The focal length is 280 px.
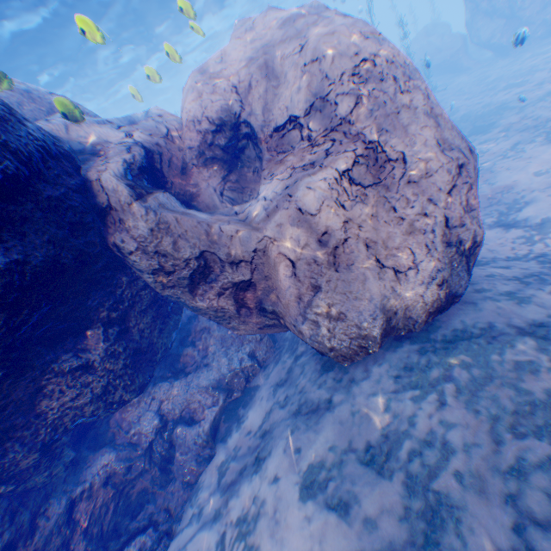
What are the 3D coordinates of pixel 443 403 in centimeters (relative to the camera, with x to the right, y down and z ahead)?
(201, 152, 329)

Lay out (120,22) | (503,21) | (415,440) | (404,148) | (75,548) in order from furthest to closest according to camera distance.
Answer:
(503,21) → (120,22) → (75,548) → (404,148) → (415,440)

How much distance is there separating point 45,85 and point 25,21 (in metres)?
8.78

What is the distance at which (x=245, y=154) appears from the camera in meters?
5.99

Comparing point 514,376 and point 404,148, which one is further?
point 404,148

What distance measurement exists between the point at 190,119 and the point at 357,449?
6259mm

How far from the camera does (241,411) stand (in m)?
6.01

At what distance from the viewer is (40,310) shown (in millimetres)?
3658

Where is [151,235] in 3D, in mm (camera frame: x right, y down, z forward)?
(-1953, -628, 4324)

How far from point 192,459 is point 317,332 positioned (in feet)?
13.2

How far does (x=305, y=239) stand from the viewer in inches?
170

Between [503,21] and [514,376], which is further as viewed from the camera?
[503,21]

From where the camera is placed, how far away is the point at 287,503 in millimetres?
3311

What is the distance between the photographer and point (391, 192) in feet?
14.5

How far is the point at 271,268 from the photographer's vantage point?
186 inches

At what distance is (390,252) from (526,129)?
38.9 feet

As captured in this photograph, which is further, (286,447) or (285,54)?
(285,54)

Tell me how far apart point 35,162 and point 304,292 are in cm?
397

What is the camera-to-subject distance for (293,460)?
3.71 m

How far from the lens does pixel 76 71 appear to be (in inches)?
796

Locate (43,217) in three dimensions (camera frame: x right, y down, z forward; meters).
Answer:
(-2.95, -0.74, 3.51)

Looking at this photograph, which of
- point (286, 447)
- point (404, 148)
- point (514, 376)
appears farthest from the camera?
point (404, 148)

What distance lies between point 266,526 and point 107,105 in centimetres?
4274
